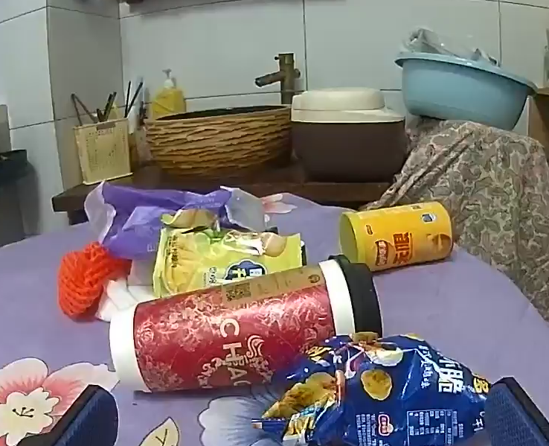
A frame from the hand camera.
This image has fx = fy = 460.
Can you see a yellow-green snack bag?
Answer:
yes
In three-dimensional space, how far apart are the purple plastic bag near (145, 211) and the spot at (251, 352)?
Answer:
~183mm
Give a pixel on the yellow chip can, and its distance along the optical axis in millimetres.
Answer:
(394, 237), 452mm
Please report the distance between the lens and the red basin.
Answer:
I'd need a view that shows the red basin, and this one doesn't.
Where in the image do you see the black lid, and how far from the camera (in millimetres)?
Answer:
(361, 297), 284mm
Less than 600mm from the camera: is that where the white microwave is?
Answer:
I don't see the white microwave anywhere in the frame.
